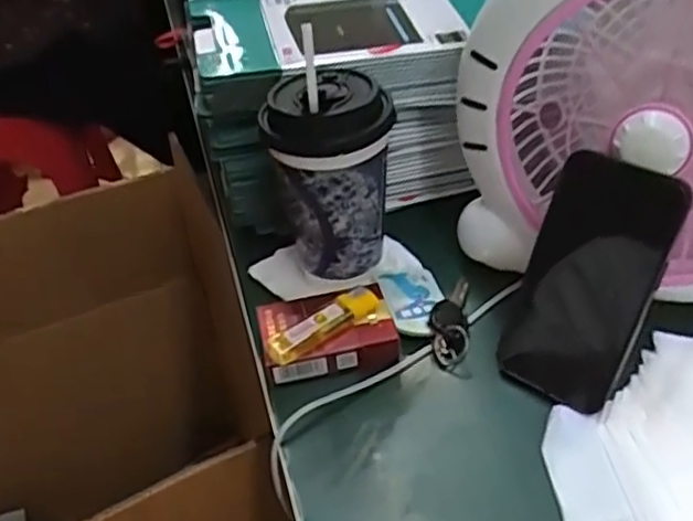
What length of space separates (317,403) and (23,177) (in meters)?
1.55

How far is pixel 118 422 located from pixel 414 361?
70.7 cm

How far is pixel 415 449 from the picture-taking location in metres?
0.43

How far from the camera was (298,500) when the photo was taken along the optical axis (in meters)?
0.41

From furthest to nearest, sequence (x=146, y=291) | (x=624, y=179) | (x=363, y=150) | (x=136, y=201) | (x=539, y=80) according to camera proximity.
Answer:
(x=146, y=291) → (x=136, y=201) → (x=539, y=80) → (x=363, y=150) → (x=624, y=179)

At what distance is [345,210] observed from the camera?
0.47 meters

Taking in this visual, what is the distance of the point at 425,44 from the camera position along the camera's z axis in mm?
507

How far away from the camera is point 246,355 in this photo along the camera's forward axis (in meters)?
1.02

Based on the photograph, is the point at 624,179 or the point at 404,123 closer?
the point at 624,179

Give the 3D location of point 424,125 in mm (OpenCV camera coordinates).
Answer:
(58, -101, 541)

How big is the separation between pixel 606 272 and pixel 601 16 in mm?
193

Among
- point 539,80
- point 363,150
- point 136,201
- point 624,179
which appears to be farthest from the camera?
point 136,201

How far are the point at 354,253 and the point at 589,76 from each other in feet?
0.72

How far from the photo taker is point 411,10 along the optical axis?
57.2cm

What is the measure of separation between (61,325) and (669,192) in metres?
0.74

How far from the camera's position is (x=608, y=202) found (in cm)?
40.2

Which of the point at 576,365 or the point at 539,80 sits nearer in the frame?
the point at 576,365

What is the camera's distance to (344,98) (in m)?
0.44

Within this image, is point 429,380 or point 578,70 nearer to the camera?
point 429,380

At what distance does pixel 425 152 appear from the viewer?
0.55 metres

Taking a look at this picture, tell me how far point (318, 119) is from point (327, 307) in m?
0.12

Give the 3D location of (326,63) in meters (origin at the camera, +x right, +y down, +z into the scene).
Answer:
(-0.014, -0.131, 0.481)

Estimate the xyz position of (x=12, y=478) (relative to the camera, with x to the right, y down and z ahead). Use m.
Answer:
(-0.474, 0.309, 1.027)
